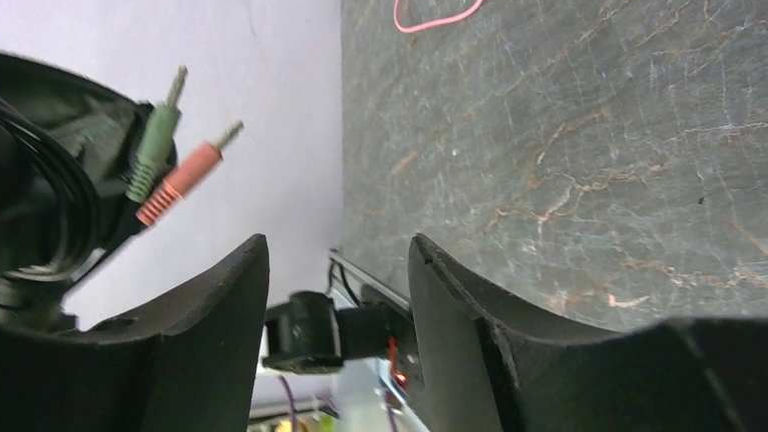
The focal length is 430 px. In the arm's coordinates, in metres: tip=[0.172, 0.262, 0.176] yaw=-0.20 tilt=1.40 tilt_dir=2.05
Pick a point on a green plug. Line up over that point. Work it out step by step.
Green plug: pixel (153, 142)
Where the gripper would land: (338, 242)
Offset right in the image ≈ -0.030 m
Offset up in the image ≈ 0.036 m
Image right, in the arm's axes = (cos(yaw), sin(yaw)) = (cos(-0.20), sin(-0.20)) = (0.980, -0.199)
Image up, in the arm's axes = (-sin(yaw), cos(yaw)) = (0.199, 0.980)
Move = offset right × image right + offset up × image up = -0.030 × (0.980, -0.199) + 0.036 × (0.199, 0.980) = (-0.022, 0.041) m
Goal = tip + move = (0.172, 0.262) + (-0.022, 0.041) = (0.150, 0.303) m
Length of the move = √((-0.022)² + 0.041²) = 0.047 m
Already lined up (within 0.02 m)? 0.047 ≥ 0.02, so no
